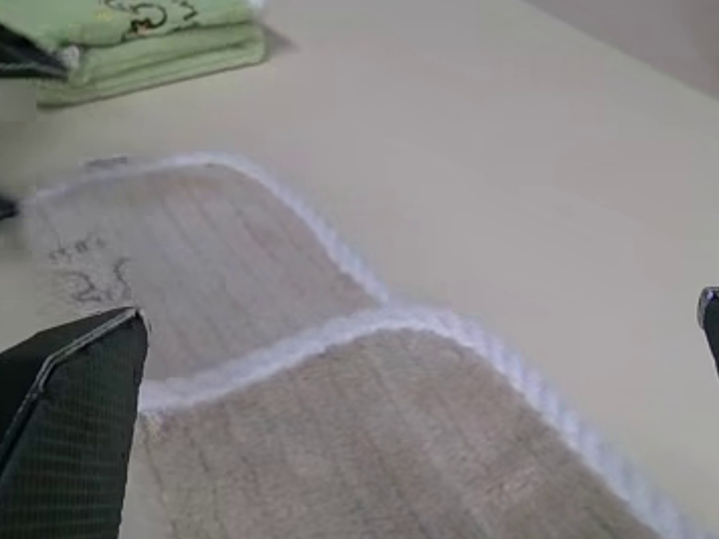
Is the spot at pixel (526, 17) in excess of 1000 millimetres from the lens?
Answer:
No.
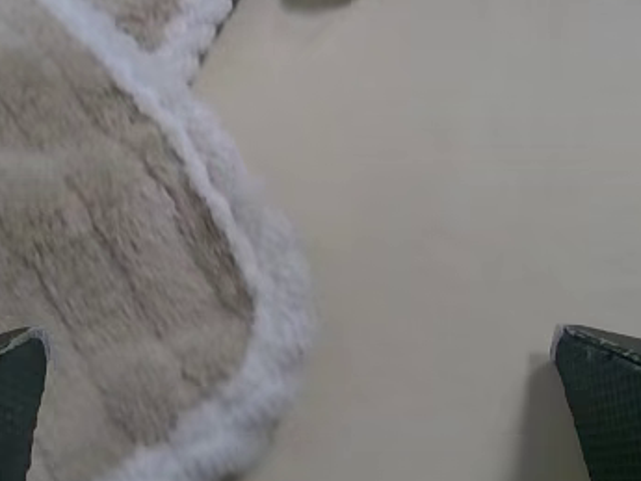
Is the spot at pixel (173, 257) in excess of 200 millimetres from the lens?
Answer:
No.
